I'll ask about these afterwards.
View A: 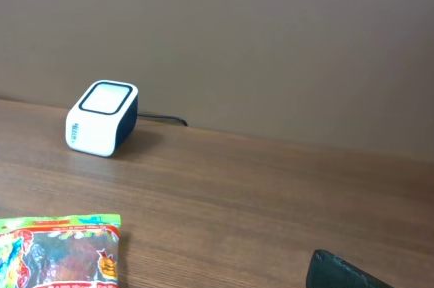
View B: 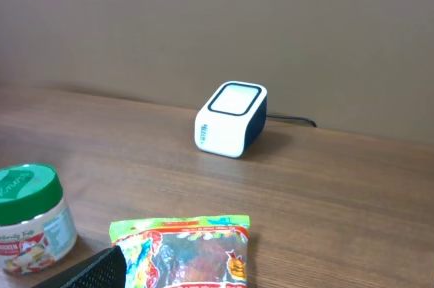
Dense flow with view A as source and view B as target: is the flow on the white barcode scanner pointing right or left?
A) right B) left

A

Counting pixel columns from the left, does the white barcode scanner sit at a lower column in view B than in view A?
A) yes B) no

B

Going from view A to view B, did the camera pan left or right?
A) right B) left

B

